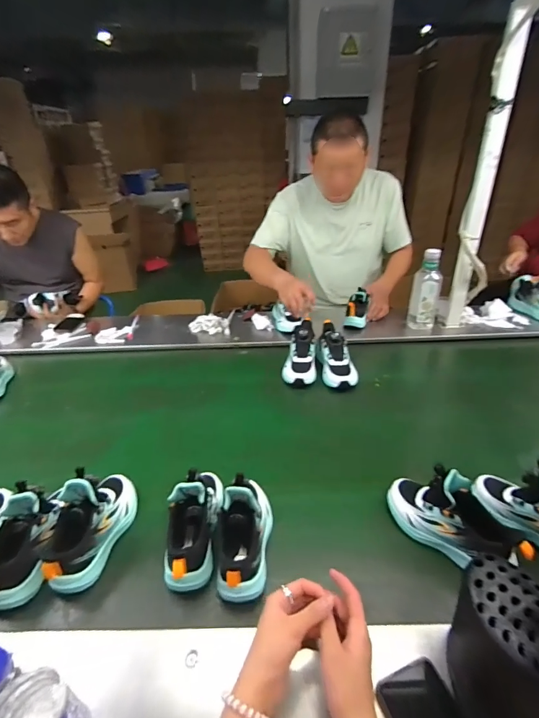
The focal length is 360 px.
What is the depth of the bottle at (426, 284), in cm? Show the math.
Edges: (433, 248), (419, 329)
True span ~ 26.0 cm
Apparent span = sqrt((433 - 419)**2 + (329 - 248)**2) = 82 px
Distance = focal length * true span / apparent span = 360 * 26.0 / 82 = 114.1 cm
